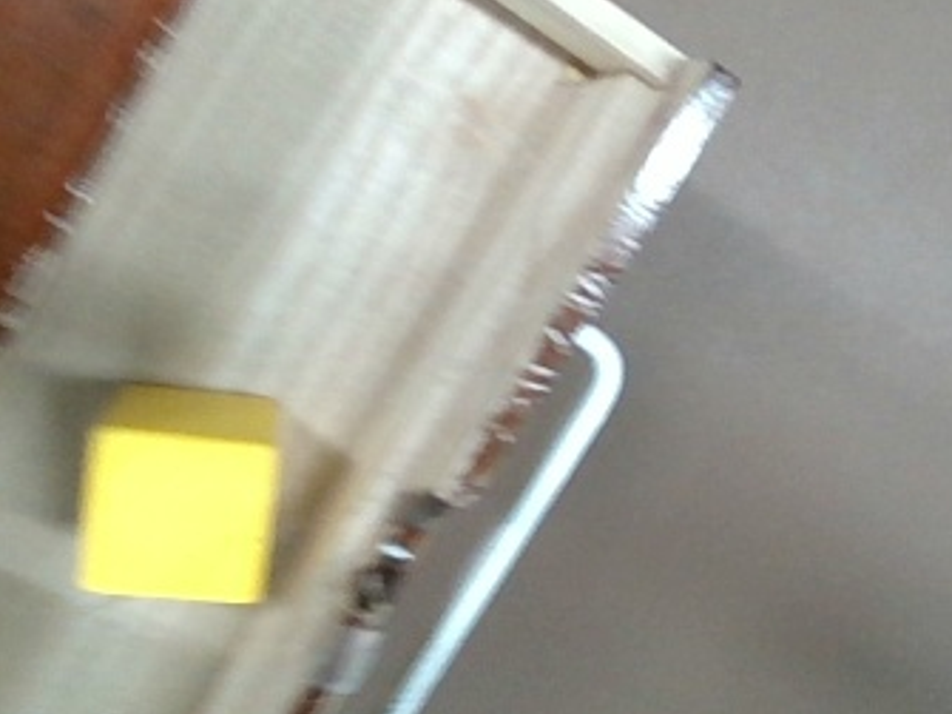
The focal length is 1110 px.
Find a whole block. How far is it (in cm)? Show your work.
Pixel: (180, 496)
Edges: (168, 599), (189, 389)
Size in the image = sqrt((189 - 168)**2 + (599 - 389)**2) = 211 px
Physical size ~ 6.5 cm
Distance from the camera = focal length * physical size / size in the image = 1110 * 6.5 / 211 = 34.2 cm
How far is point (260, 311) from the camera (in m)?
0.36
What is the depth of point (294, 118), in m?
0.34
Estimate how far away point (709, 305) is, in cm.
51.0
